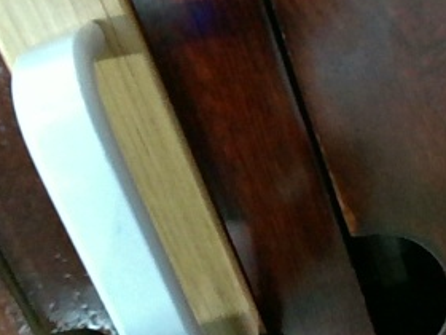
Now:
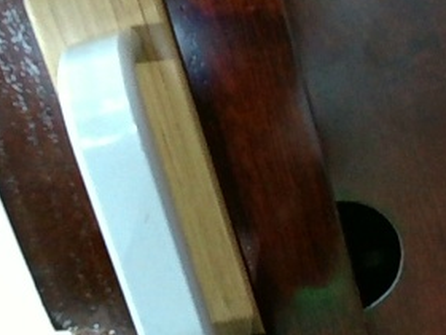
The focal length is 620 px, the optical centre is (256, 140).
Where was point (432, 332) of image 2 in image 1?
out of view
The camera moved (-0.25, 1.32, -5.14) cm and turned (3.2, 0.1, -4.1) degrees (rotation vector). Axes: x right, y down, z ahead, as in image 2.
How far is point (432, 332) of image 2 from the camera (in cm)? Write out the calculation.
Match in image 1: out of view, so can't triangulate
Estimated depth ≈ 21.4 cm
